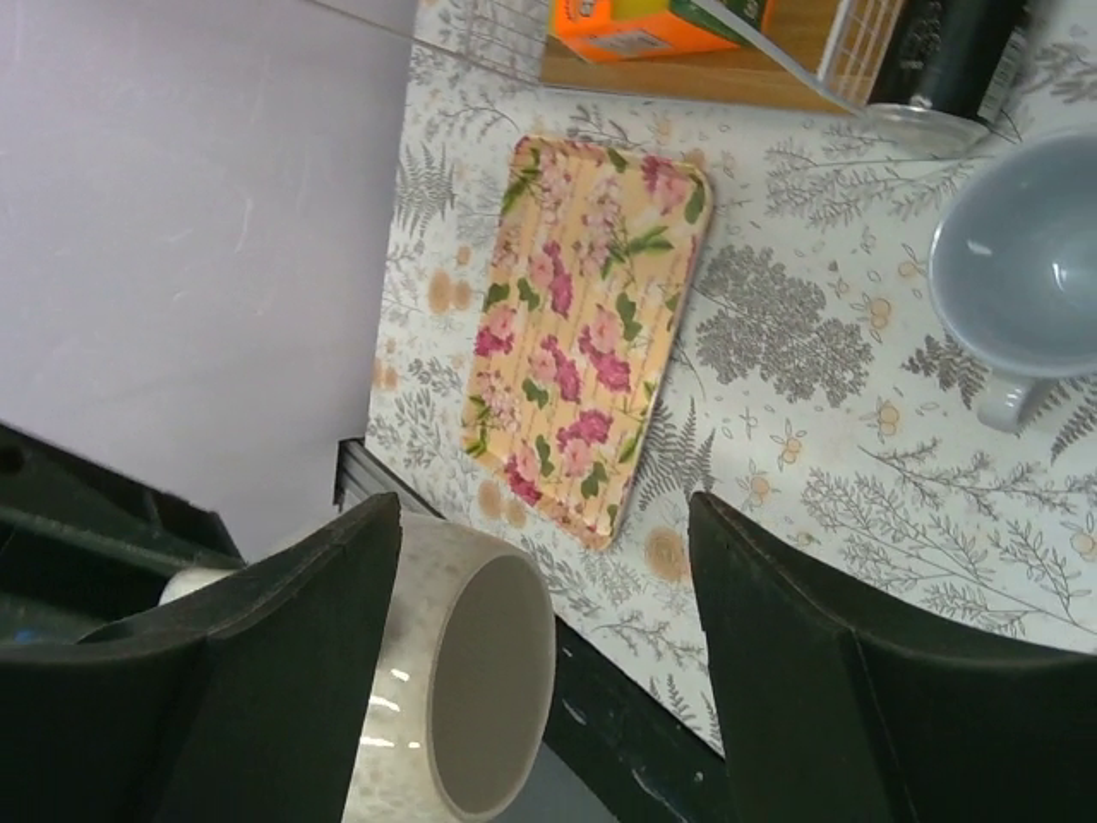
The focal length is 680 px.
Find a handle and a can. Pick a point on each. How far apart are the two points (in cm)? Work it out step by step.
Handle: at (1007, 403), depth ≈ 25.8 cm
Can: at (953, 59), depth ≈ 29.1 cm
Gap across the image ≈ 15.1 cm
Depth gap = 29.1 - 25.8 = 3.3 cm
Distance = sqrt(gap across the image^2 + depth gap^2) = sqrt(15.1^2 + 3.3^2) = 15.5 cm
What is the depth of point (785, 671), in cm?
8.7
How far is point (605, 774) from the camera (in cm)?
56.5
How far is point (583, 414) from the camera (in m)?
0.55
